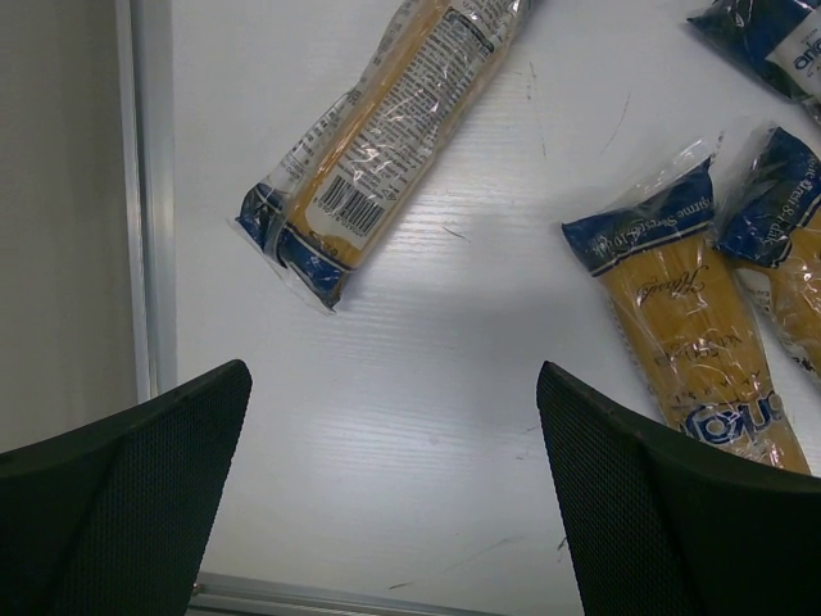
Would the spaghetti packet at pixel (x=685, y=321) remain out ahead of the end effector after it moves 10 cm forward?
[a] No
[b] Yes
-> a
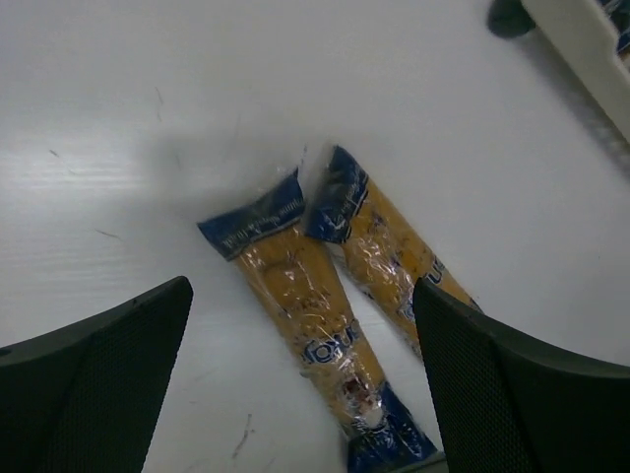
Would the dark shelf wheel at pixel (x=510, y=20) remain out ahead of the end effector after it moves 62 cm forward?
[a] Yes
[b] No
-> b
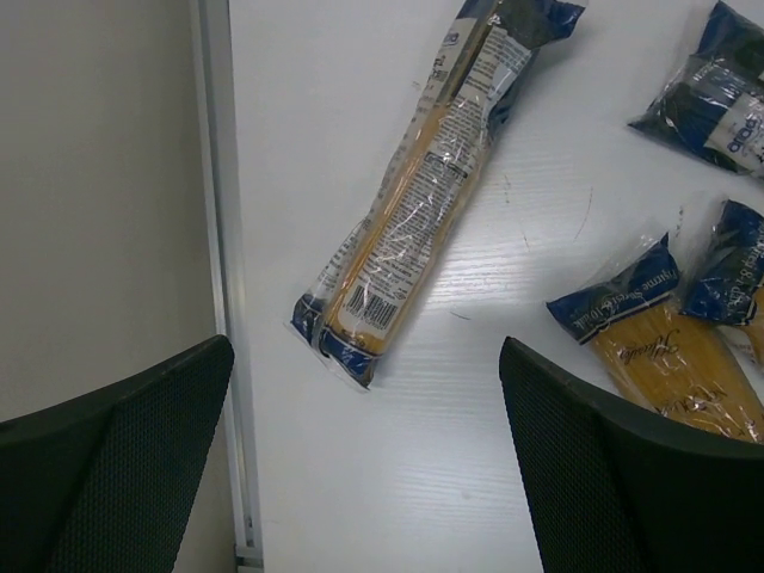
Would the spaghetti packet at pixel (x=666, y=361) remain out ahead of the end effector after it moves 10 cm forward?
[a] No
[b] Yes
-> a
